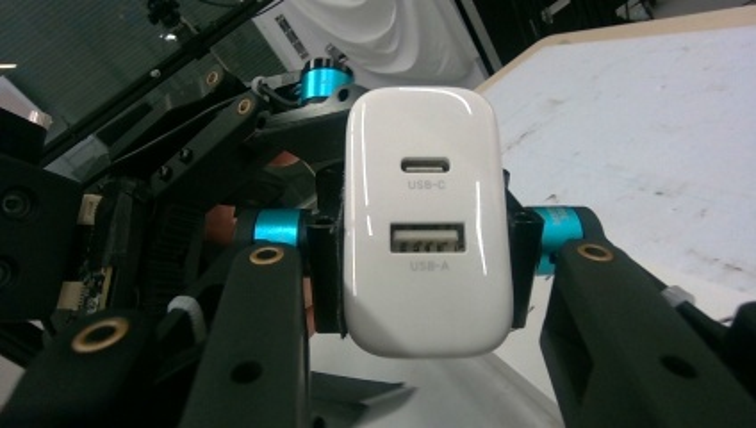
Determine the physical width of the white UGREEN wall charger. Use metres.
0.034 metres.
From the image, estimate how long the white UGREEN wall charger really is. Use metres.
0.059 metres.
distance from camera to the white UGREEN wall charger in metres?
0.084 metres.
